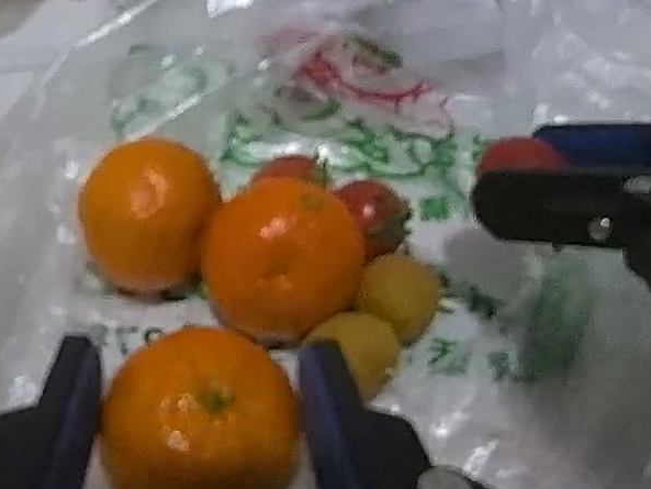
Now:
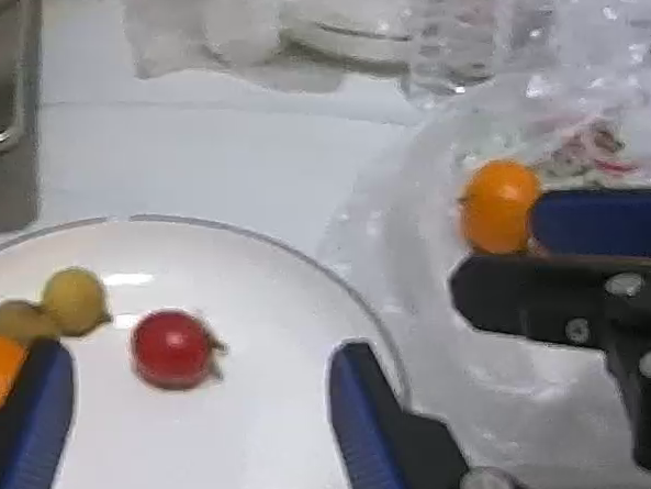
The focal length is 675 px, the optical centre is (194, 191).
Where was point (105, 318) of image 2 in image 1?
out of view
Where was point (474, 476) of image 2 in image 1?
on the gripper
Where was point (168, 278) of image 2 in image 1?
out of view
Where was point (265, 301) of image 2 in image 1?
out of view
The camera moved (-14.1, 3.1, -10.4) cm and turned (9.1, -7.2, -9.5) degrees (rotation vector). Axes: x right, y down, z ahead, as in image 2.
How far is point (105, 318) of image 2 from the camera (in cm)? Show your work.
Same point in image 1: out of view, so can't triangulate
Depth ≈ 26.2 cm
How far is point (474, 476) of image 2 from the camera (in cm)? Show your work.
Same point in image 1: it moves with the camera, so can't triangulate
Depth ≈ 7.7 cm
